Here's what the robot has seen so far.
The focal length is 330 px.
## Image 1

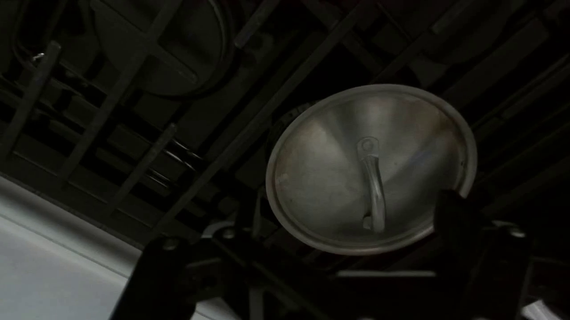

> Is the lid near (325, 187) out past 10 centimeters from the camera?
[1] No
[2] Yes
[2]
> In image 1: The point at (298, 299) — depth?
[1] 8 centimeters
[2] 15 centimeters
[1]
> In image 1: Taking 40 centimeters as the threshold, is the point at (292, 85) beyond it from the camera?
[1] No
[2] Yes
[1]
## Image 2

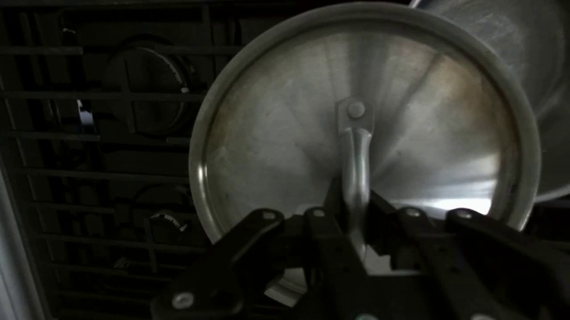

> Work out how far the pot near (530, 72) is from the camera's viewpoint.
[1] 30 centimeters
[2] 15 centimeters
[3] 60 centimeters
[1]
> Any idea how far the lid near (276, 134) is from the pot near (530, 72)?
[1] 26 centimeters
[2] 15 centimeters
[1]
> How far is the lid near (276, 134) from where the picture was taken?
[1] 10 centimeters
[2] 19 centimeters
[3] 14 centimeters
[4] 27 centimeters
[2]
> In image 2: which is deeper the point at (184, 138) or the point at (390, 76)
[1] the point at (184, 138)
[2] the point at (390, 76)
[1]
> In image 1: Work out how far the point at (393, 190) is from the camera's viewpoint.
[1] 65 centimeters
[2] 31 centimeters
[2]
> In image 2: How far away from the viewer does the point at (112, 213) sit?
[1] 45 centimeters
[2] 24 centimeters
[1]
